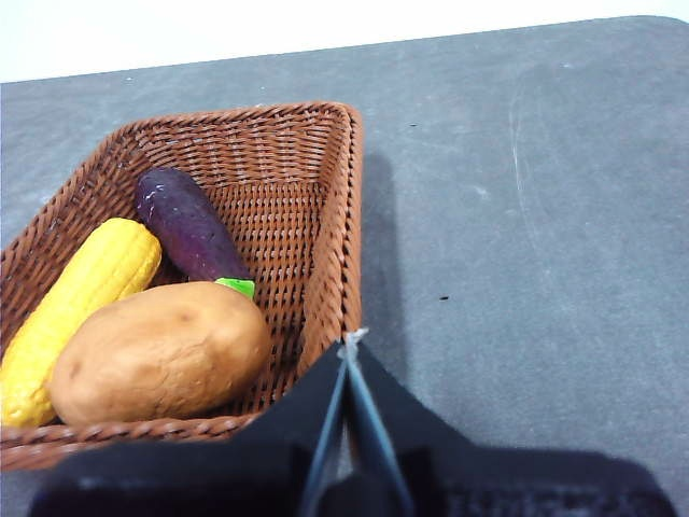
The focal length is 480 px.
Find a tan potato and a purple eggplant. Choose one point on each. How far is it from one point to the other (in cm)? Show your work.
Tan potato: pixel (163, 353), depth ≈ 19.2 cm
Purple eggplant: pixel (188, 226), depth ≈ 28.4 cm
Difference in the image plane ≈ 6.0 cm
Depth difference = 28.4 − 19.2 = 9.2 cm
Total distance = √(difference in the image plane² + depth difference²) = √(6.0² + 9.2²) = 11.0 cm
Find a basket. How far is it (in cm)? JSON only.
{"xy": [335, 206], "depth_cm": 26.7}
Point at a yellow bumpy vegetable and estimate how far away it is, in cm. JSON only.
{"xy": [75, 307], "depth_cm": 23.4}
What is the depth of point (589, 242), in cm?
31.4
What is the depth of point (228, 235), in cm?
29.2
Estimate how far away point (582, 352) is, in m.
0.250
